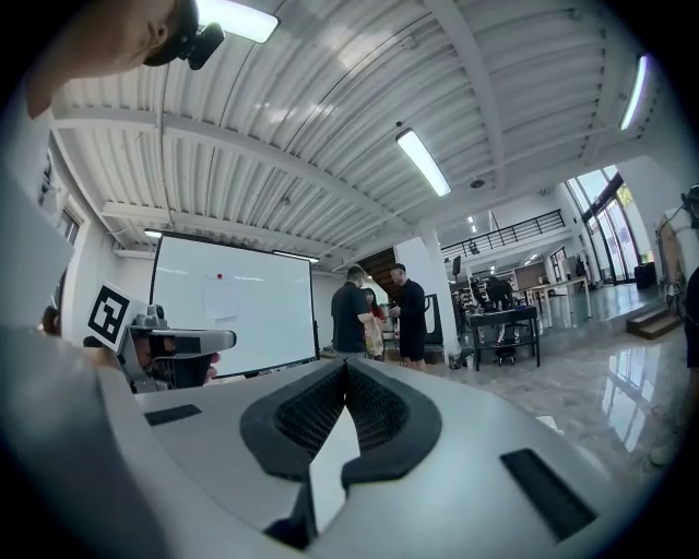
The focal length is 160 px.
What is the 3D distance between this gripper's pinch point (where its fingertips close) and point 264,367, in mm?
1245

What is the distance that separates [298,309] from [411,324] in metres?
1.328

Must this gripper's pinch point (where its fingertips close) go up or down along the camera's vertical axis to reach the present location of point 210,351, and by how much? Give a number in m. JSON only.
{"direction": "down", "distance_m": 0.035}

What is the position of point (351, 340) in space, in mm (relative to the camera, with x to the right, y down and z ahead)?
(55, 614, 1550)

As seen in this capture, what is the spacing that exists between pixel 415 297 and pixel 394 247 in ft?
7.598

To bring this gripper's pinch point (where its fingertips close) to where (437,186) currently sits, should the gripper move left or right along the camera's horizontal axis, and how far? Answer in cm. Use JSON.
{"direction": "right", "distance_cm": 116.9}

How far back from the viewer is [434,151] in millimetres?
1600

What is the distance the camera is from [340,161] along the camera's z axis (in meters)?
1.749

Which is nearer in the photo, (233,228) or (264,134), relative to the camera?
(264,134)

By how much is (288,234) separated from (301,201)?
108.6 cm

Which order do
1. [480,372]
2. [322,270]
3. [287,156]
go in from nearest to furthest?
[287,156] < [480,372] < [322,270]

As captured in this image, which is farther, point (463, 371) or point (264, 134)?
point (463, 371)

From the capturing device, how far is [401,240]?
361.6 cm

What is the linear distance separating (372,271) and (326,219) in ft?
8.860

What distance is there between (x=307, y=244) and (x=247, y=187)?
1.875 meters

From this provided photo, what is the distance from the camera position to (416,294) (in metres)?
1.880

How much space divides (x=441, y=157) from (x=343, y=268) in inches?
152.51

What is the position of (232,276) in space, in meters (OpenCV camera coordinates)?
(-0.788, -0.003, 1.020)

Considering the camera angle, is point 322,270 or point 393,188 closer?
point 393,188

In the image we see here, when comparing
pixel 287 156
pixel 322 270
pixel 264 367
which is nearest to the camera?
pixel 264 367

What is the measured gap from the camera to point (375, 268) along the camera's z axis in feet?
16.734

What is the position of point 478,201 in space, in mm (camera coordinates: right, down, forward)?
(2428, -1380, 2372)

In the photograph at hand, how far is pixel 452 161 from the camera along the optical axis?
1.718m

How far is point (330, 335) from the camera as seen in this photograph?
5215mm

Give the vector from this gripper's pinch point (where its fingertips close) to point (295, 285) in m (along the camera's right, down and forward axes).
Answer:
(-0.429, 0.020, 1.299)

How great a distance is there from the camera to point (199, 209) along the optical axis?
201.2 centimetres

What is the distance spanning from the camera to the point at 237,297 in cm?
101.9
